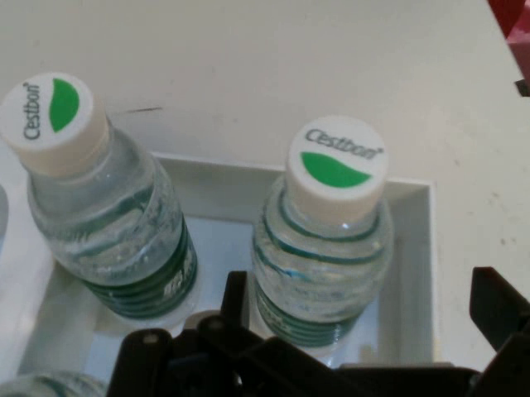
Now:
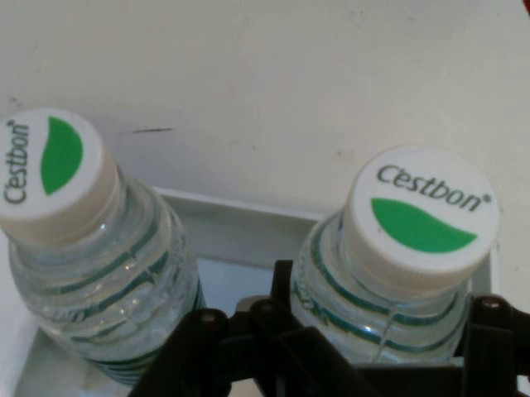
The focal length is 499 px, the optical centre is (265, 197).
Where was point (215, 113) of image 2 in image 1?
[202, 93]
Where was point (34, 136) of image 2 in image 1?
[43, 92]
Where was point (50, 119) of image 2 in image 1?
[55, 80]
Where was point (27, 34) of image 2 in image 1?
[32, 30]
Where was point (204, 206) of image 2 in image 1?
[189, 166]
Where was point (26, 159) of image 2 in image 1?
[39, 108]
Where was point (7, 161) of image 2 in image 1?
[25, 111]
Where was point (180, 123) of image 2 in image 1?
[171, 103]
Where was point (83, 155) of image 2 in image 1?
[79, 103]
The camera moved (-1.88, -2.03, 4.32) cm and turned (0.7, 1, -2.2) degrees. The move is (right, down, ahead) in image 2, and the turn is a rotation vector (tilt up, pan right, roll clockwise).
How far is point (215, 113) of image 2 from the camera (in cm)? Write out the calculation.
In image 1: (202, 93)
Lens distortion: small
Corrected for the turn = (202, 93) rotated by (-0.7, -1, 2.2) degrees = (197, 97)
Shift in x = 197 − 215 = -18 px
Pixels from centre = 197 − 265 = -68 px
Depth = (focal length × move right − pixels from centre × move ahead) ÷ shift = (499 × (-1.88) − (-68) × 4.32) ÷ (-18) = (-938.12 − (-293.76)) ÷ (-18) = -644.36 ÷ (-18) = 35.8 cm
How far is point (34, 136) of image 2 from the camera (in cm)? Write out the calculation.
In image 1: (43, 92)
Lens distortion: small
Corrected for the turn = (43, 92) rotated by (-0.7, -1, 2.2) degrees = (37, 89)
Shift in y = 89 − 136 = -47 px
Pixels from centre = 89 − 197 = -108 px
Depth = (focal length × move down − pixels from centre × move ahead) ÷ shift = (499 × (-2.03) − (-108) × 4.32) ÷ (-47) = (-1012.97 − (-466.56)) ÷ (-47) = -546.41 ÷ (-47) = 11.6 cm
